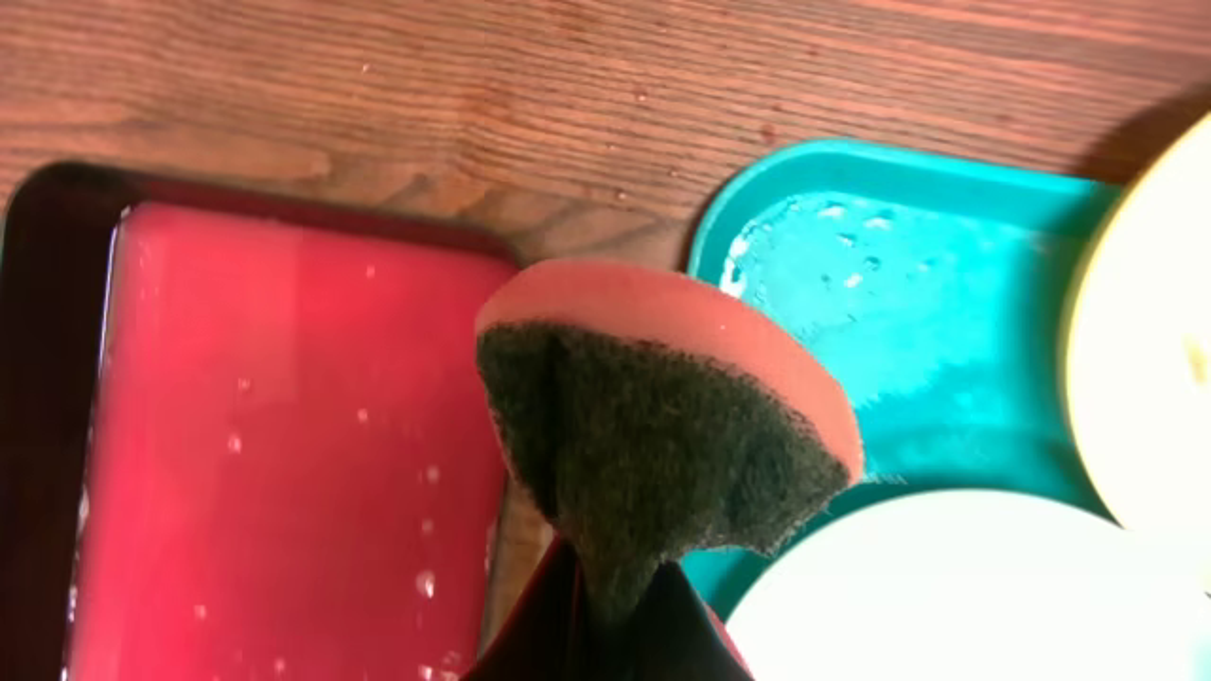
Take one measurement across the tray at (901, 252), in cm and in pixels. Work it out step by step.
Actual size ≈ 12.4 cm
Edge pixels: (891, 496), (907, 153)
Size in pixels = √((907 − 891)² + (496 − 153)²) = 343 px
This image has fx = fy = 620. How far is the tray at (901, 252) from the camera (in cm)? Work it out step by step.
Distance from the camera = focal length × actual size ÷ size in pixels = 620 × 12.4 ÷ 343 = 22.4 cm
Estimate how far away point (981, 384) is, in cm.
22.4
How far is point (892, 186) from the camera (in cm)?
21.8
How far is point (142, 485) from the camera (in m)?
0.250
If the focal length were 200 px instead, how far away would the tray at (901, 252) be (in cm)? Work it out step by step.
Distance from the camera = focal length × actual size ÷ size in pixels = 200 × 12.4 ÷ 343 = 7.2 cm
